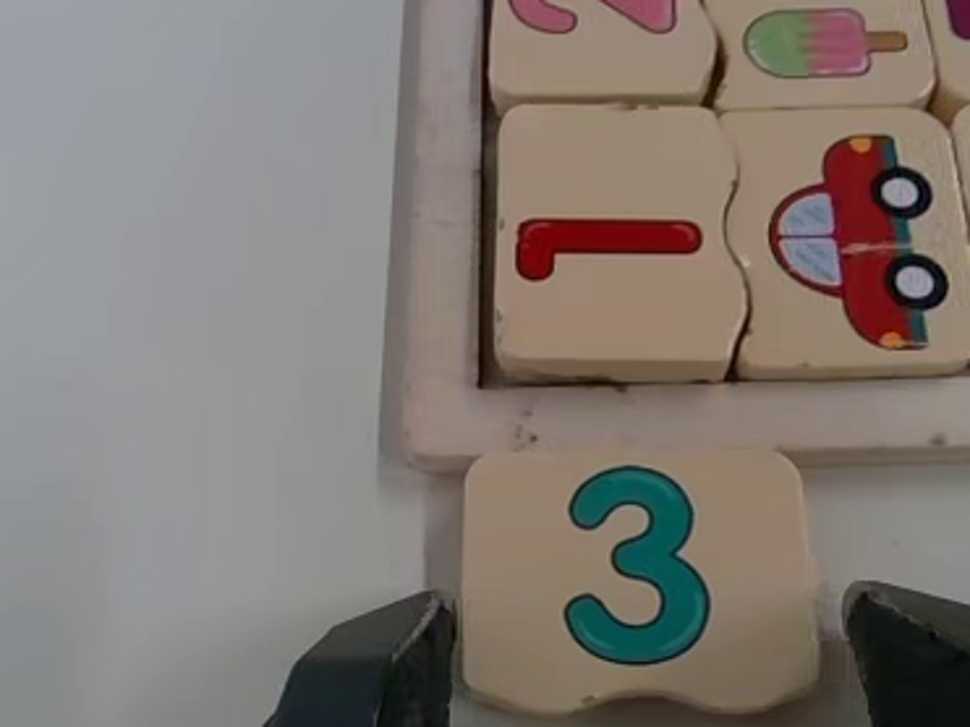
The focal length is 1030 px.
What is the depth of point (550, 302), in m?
0.112
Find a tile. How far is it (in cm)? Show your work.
Position in the image: (628, 574)
Edges: (464, 581), (817, 581)
Apparent size = 817 − 464 = 353 px
True size ≈ 3.6 cm
Distance = focal length × true size / apparent size = 1030 × 3.6 / 353 = 10.5 cm
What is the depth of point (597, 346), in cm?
11.0
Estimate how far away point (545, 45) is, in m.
0.127
